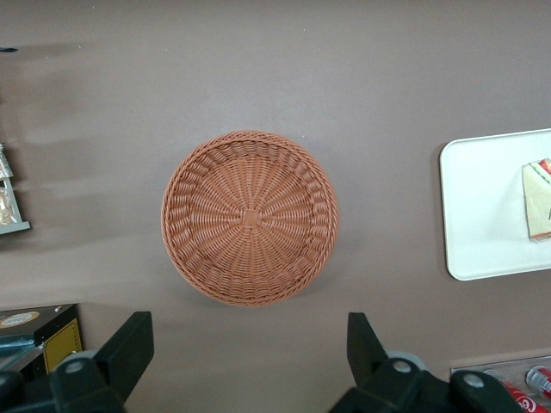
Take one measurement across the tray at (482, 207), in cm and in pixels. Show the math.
Real size ≈ 26.3 cm
Edge pixels: (494, 136), (503, 274)
Apparent size = sqrt((503 - 494)^2 + (274 - 136)^2) = 138 px
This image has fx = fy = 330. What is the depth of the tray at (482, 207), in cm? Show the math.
Depth = focal length * real size / apparent size = 330 * 26.3 / 138 = 62.9 cm
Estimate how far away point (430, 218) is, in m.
0.622
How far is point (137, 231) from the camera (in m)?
0.597
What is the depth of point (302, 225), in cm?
60.1
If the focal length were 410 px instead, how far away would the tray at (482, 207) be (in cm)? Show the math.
Depth = focal length * real size / apparent size = 410 * 26.3 / 138 = 78.1 cm
